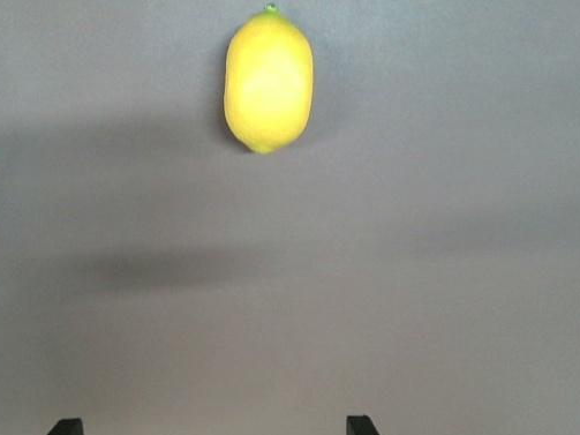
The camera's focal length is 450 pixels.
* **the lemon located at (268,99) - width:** 5.4 cm
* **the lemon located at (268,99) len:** 9.7 cm
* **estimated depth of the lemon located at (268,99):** 27.8 cm
